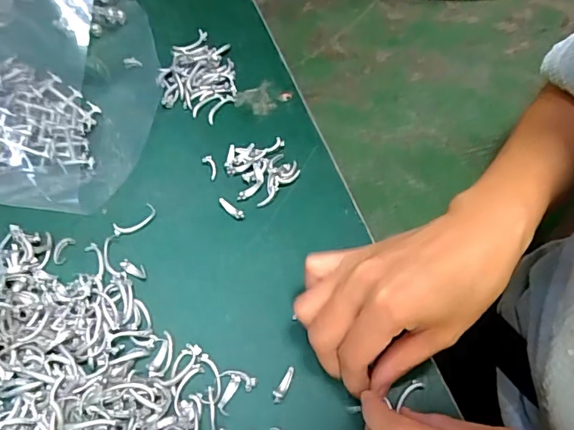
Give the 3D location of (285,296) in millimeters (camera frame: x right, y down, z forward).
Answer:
(-1, 54, 313)

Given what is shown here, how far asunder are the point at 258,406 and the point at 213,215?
0.450ft

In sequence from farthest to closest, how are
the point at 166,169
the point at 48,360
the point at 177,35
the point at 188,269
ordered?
the point at 177,35
the point at 166,169
the point at 188,269
the point at 48,360

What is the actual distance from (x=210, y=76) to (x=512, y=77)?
1.44 meters

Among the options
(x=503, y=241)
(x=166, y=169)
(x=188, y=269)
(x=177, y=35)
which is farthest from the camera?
(x=177, y=35)

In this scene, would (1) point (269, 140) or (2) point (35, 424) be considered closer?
(2) point (35, 424)

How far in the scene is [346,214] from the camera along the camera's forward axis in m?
0.34

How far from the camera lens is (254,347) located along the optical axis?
29.4 cm

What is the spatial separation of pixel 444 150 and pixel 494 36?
52.9 cm

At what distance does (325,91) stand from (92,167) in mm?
1184

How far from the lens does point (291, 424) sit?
26.9 centimetres

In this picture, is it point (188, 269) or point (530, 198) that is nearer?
point (530, 198)

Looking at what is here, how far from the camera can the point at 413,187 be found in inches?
52.12

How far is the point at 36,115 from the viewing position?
1.213 ft

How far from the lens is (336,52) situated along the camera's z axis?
154.2 centimetres

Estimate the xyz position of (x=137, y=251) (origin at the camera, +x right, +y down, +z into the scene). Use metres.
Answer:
(-0.100, 0.026, 0.332)

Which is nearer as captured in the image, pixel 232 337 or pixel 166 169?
pixel 232 337

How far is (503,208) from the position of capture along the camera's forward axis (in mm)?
268

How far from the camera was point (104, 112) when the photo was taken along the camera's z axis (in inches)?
15.72

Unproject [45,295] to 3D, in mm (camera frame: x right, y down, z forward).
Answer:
(-153, 53, 312)

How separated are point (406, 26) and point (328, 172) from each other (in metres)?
1.43

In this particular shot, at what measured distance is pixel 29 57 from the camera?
1.365ft

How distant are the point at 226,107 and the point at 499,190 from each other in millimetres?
220
